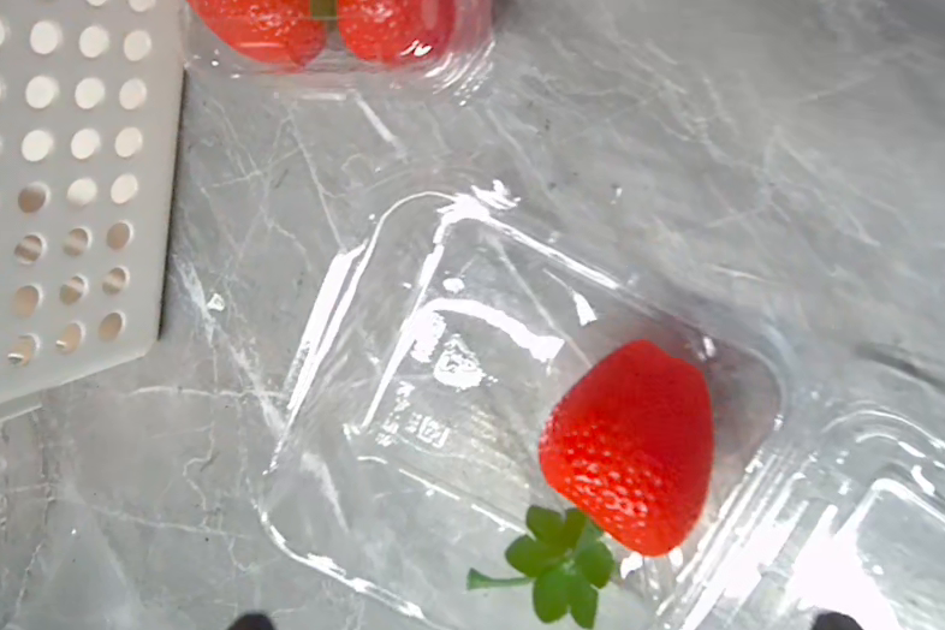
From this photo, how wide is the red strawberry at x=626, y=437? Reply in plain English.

To grasp the red strawberry at x=626, y=437, the gripper must open about 0.037 meters.

